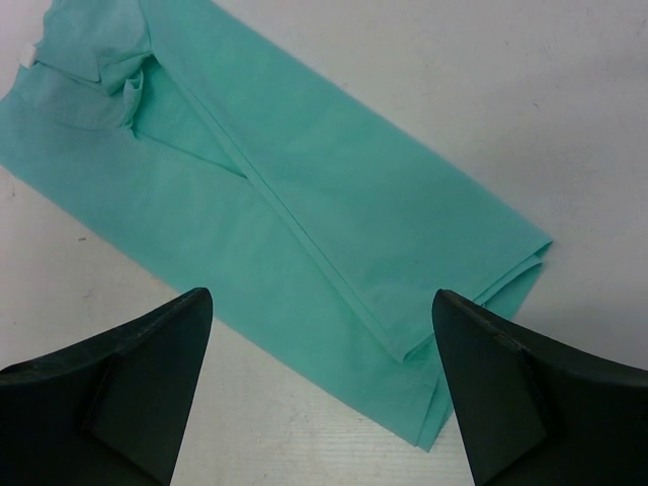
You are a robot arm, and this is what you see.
Input: How far is the spot at pixel column 77, row 93 from me, looking through this camera, in meters? Round it.
Output: about 0.43 m
Input: Would you say the spot at pixel column 265, row 196 or the spot at pixel column 32, row 120 is farther from the camera?
Output: the spot at pixel column 32, row 120
Input: Give the depth of the spot at pixel column 63, row 307 relative to the camera. In meters, please. Round it.
Output: about 0.40 m
Input: Is the separation between the spot at pixel column 89, row 163 and the camera under 0.9 m? (yes/no)
Output: yes
Input: I want to know how far the spot at pixel column 76, row 99 is from the camera. In meters, please. Round it.
Output: about 0.43 m
Input: what depth is the spot at pixel column 114, row 249 at
In meters, please. Round it.
Output: about 0.39 m
Input: How much distance lies between the spot at pixel column 89, row 163 and the spot at pixel column 76, row 99, point to point, in meters? Round it.
Output: about 0.08 m
